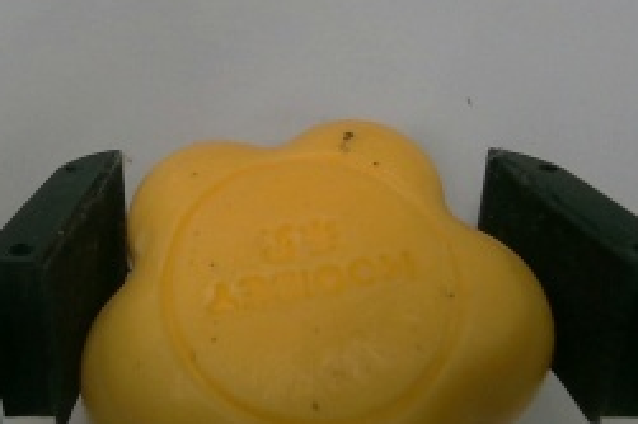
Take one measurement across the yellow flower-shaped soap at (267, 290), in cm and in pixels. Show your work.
Actual size: about 5.8 cm
Edges: (120, 290), (540, 290)
Size in pixels = 540 - 120 = 420 px
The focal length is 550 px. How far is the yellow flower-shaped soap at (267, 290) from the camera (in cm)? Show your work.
Depth = focal length * actual size / size in pixels = 550 * 5.8 / 420 = 7.6 cm
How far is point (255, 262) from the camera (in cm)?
7.4
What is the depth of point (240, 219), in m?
0.08
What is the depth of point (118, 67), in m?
0.14
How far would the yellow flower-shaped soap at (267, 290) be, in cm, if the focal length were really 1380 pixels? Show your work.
Depth = focal length * actual size / size in pixels = 1380 * 5.8 / 420 = 19.1 cm
